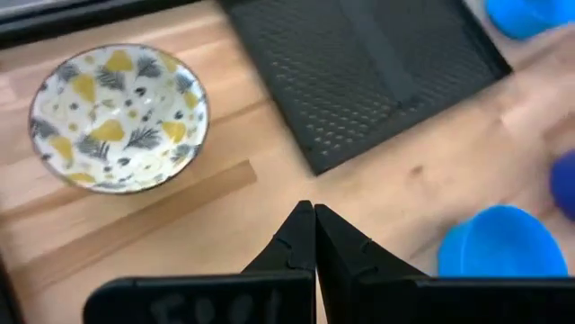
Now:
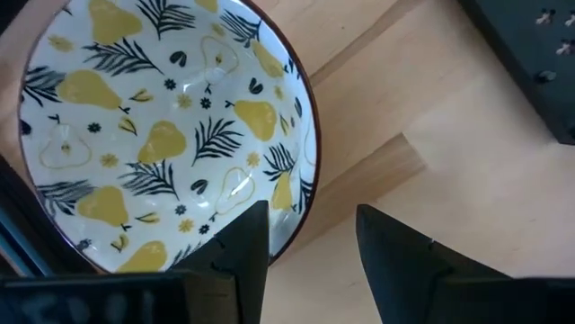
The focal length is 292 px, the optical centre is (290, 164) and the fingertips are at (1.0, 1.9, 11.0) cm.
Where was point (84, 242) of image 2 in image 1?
[48, 155]
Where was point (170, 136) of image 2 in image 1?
[115, 129]
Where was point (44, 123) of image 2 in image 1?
[54, 90]
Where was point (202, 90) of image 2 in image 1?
[146, 111]
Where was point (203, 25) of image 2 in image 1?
[163, 79]
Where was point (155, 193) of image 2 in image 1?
[93, 156]
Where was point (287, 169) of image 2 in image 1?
[186, 153]
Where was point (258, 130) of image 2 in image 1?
[172, 137]
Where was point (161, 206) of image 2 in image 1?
[95, 163]
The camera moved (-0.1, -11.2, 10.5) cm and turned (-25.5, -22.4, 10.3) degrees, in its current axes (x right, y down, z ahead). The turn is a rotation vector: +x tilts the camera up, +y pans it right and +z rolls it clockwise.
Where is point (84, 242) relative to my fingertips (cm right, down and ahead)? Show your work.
Match in image 1: (48, 155)
Lens distortion: small
With the camera's turn undone = (48, 155) rotated by (25.5, 22.4, -10.3) degrees = (180, 61)
Disparity in y = 61 − 242 = -181 px
Pixels from centre = 61 − 164 = -103 px
Depth = (focal length × move down − pixels from centre × move ahead) / disparity = (292 × (-11.2) − (-103) × 10.5) / (-181) = (-3270.4 − (-1081.5)) / (-181) = -2188.9 / (-181) = 12.1 cm
Right of the camera = (x − centre x) × depth / focal length = (84 − 290) × 12.1 / 292 = -8.5 cm
Down from the camera = (y − centre y) × depth / focal length = (242 − 164) × 12.1 / 292 = 3.2 cm
Offset = (right, down, depth) − fingertips = (-8.5, 3.2, 12.1) − (1.0, 1.9, 11.0) = (-9.5, 1.3, 1.1) cm
Between the fingers? no
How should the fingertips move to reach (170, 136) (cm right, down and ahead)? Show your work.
Match in image 1: (115, 129)
Lens distortion: small
With the camera's turn undone = (115, 129) rotated by (25.5, 22.4, -10.3) degrees = (219, 20)
Disparity in y = 20 − 136 = -116 px
Pixels from centre = 20 − 164 = -144 px
Depth = (focal length × move down − pixels from centre × move ahead) / disparity = (292 × (-11.2) − (-144) × 10.5) / (-116) = (-3270.4 − (-1512)) / (-116) = -1758.4 / (-116) = 15.2 cm
Right of the camera = (x − centre x) × depth / focal length = (170 − 290) × 15.2 / 292 = -6.2 cm
Down from the camera = (y − centre y) × depth / focal length = (136 − 164) × 15.2 / 292 = -1.5 cm
Offset = (right, down, depth) − fingertips = (-6.2, -1.5, 15.2) − (1.0, 1.9, 11.0) = (-7.2, -3.4, 4.2) cm
Between the fingers? no
